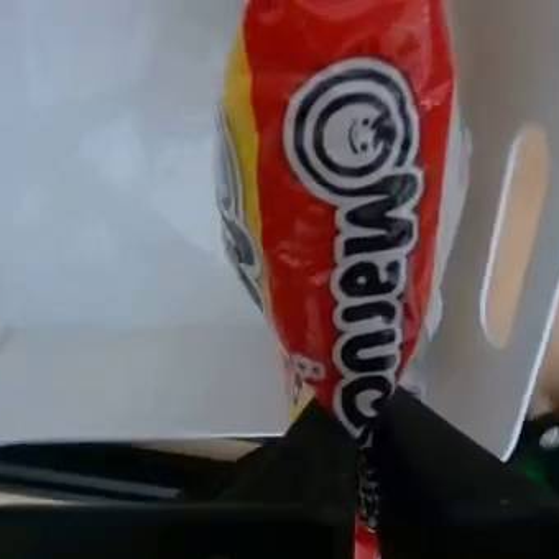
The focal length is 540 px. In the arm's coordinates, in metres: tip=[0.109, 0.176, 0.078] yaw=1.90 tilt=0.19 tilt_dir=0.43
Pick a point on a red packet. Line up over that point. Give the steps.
Red packet: at (349, 181)
Where the gripper would land: (337, 209)
Offset right in the picture ≈ -0.007 m, after correcting for the viewing angle (in raw pixels, the point is right of the landing spot)
Offset up in the picture ≈ 0.051 m
Picture right, in the arm's axes = (cos(yaw), sin(yaw)) = (cos(1.90), sin(1.90)) = (-0.323, 0.946)
Picture up, in the arm's axes = (-sin(yaw), cos(yaw)) = (-0.946, -0.323)
Move = offset right · picture right + offset up · picture up = -0.007 · (-0.323, 0.946) + 0.051 · (-0.946, -0.323) = (-0.046, -0.023) m
Target = tip + move = (0.109, 0.176) + (-0.046, -0.023) = (0.063, 0.153) m
Distance to move = √((-0.046)² + (-0.023)²) = 0.051 m
Lined up before moving (within 0.02 m)? 0.051 ≥ 0.02, so no
